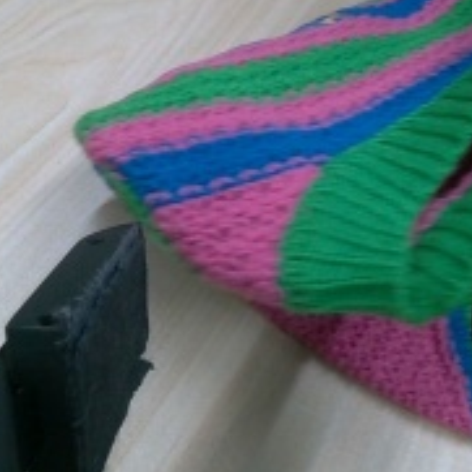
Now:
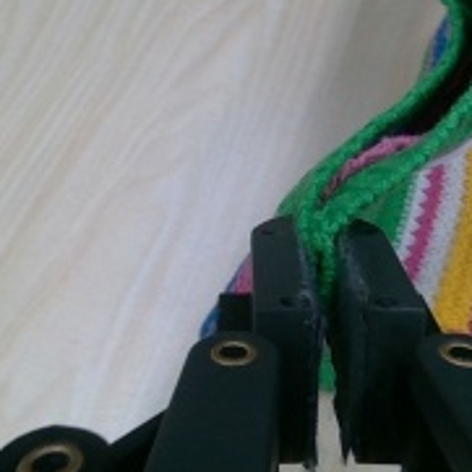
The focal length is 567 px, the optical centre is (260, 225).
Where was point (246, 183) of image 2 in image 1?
hidden
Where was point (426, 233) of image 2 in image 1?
hidden
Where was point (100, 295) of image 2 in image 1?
out of view
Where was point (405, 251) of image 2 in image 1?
hidden
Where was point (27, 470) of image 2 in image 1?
on the gripper
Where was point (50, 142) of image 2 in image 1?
out of view
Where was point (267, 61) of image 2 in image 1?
out of view
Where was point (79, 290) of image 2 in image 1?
out of view
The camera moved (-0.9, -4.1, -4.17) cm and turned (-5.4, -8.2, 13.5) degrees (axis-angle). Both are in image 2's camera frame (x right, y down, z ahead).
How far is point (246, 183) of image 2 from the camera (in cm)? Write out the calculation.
Same point in image 1: hidden, so can't triangulate
Estimated depth ≈ 23.6 cm
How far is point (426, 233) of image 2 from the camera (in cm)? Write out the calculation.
Same point in image 1: hidden, so can't triangulate
Estimated depth ≈ 20.9 cm
